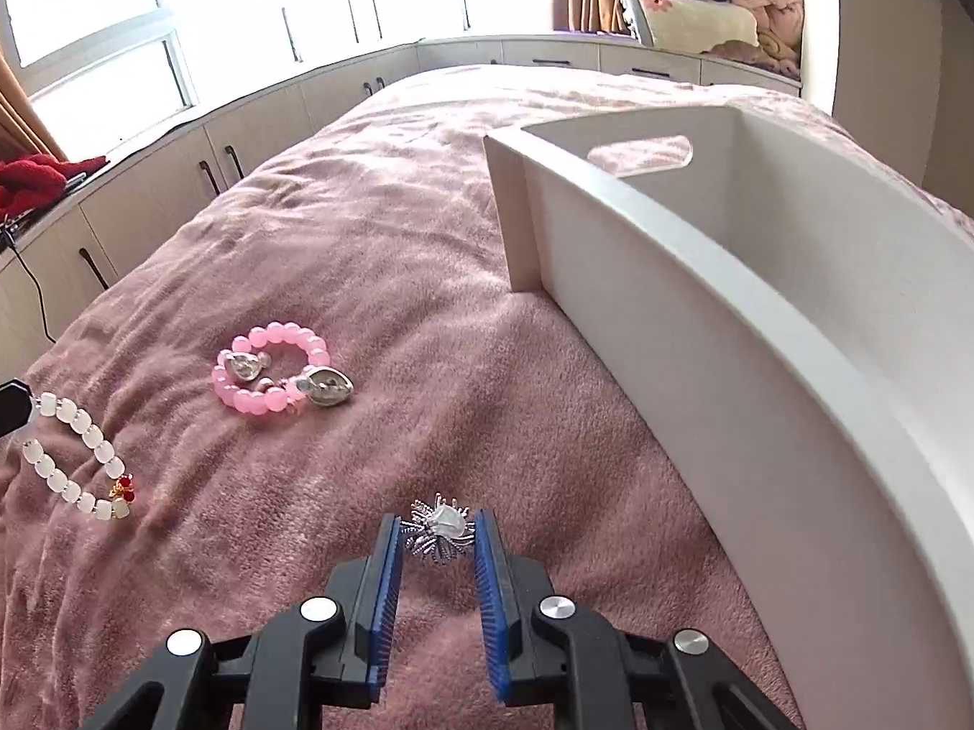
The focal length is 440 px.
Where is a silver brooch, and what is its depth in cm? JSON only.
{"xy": [438, 532], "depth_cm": 11.7}
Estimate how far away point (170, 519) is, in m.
0.184
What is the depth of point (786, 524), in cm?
8.9
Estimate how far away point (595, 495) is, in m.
0.159
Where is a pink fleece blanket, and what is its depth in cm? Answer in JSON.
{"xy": [366, 233], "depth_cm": 30.1}
